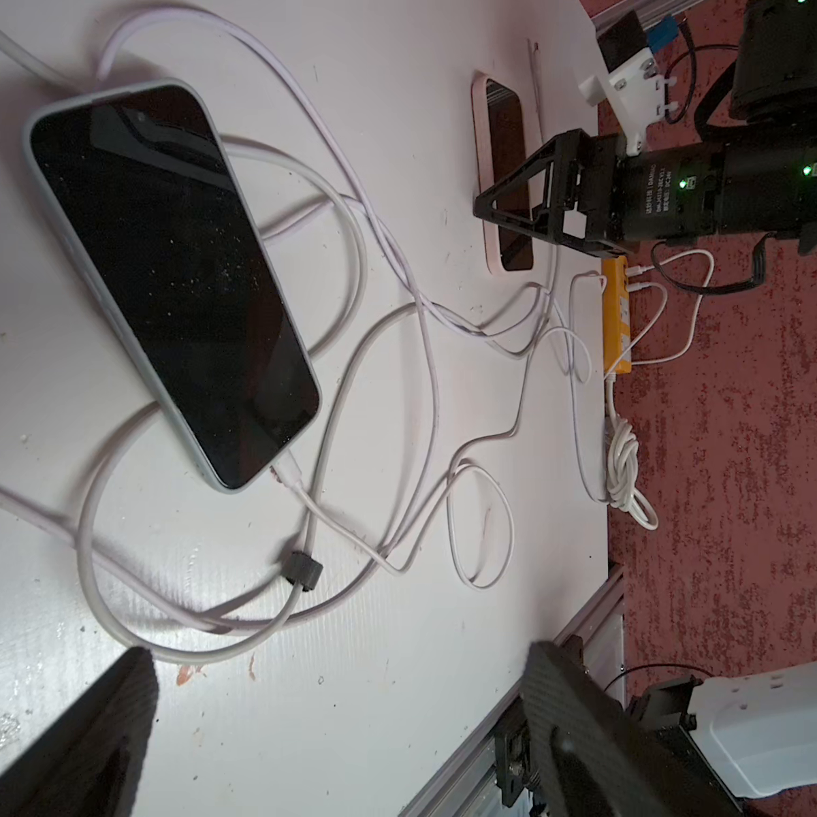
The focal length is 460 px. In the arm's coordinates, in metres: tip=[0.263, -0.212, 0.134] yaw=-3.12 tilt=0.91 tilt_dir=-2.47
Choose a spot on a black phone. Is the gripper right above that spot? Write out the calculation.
Black phone: at (129, 163)
Spot straight below the gripper: (116, 548)
Error right in the image: about -0.004 m
Error up in the image: about 0.136 m
Image right, in the arm's axes = (cos(yaw), sin(yaw)) = (cos(-3.12), sin(-3.12)) = (-1.000, -0.022)
Image up, in the arm's axes = (-sin(yaw), cos(yaw)) = (0.022, -1.000)
Move = error right * image right + error up * image up = -0.004 * (-1.000, -0.022) + 0.136 * (0.022, -1.000) = (0.007, -0.136) m
New position = tip + move = (0.263, -0.212) + (0.007, -0.136) = (0.270, -0.348) m
Length of the move = sqrt(0.007^2 + (-0.136)^2) = 0.136 m
Lined up (within 0.02 m)? 0.136 >= 0.02, so no
